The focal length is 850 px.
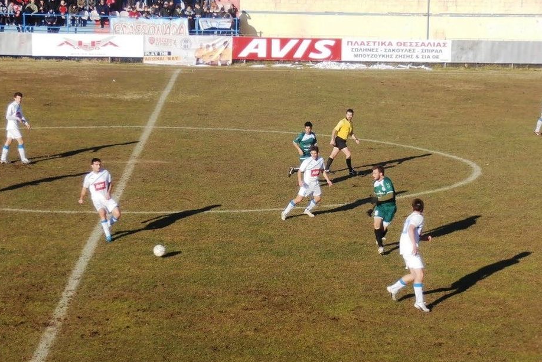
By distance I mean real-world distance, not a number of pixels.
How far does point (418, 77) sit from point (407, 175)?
75.5 feet

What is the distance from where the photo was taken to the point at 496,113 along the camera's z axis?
4134 cm

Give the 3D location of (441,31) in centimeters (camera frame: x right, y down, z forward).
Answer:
(1229, -1082, 6085)

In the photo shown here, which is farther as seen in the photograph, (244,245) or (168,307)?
(244,245)

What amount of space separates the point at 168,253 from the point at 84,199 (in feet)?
18.2

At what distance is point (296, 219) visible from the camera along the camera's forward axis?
22.6 m

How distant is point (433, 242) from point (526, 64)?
122 feet

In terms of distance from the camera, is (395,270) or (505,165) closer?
(395,270)

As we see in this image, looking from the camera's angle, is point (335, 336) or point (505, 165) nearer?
point (335, 336)

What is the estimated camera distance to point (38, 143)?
32902 mm

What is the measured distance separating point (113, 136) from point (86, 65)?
59.3 ft

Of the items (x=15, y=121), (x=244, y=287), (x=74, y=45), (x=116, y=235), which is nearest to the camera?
(x=244, y=287)

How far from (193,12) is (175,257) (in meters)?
39.0

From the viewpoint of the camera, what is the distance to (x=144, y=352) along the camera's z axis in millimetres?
14461

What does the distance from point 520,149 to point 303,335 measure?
2090 centimetres

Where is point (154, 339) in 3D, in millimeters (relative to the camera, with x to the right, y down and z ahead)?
(-2045, 2800, 14951)

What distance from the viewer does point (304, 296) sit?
668 inches

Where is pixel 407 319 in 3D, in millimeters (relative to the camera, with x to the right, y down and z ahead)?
(2580, 2608, 15956)

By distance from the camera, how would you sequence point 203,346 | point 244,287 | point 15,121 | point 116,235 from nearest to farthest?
point 203,346
point 244,287
point 116,235
point 15,121

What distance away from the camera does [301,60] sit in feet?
179

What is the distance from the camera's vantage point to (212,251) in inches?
777

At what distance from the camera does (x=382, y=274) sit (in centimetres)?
1836

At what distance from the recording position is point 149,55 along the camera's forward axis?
53105 millimetres
